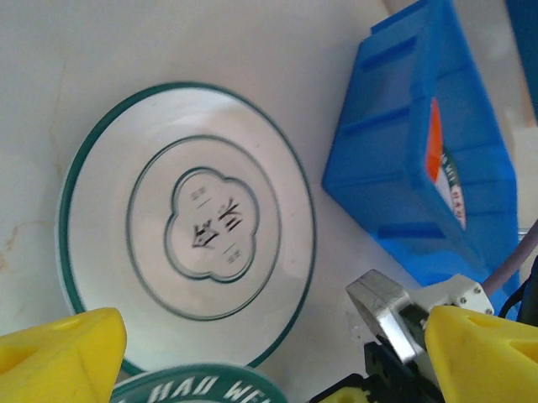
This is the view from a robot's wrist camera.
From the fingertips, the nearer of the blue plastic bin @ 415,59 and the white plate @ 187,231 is the white plate.
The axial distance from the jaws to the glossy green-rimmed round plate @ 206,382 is 0.028m.
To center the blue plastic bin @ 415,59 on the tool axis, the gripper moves 0.123m right and 0.060m up.
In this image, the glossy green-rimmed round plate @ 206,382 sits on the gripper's left.
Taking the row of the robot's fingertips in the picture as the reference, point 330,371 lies below it.
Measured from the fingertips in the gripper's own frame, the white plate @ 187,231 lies 0.051m left, 0.030m down and 0.101m forward.
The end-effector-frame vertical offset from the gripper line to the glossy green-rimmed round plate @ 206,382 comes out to 0.066m down.
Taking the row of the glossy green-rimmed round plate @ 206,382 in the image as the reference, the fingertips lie above it.
